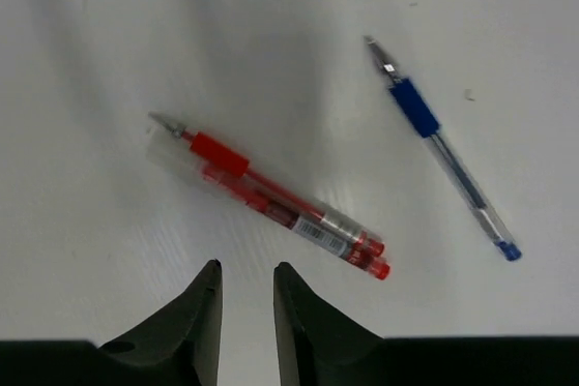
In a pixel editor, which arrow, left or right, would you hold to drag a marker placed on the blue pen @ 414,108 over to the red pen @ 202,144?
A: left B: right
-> A
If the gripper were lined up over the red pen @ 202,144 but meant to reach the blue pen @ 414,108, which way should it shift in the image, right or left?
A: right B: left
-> A
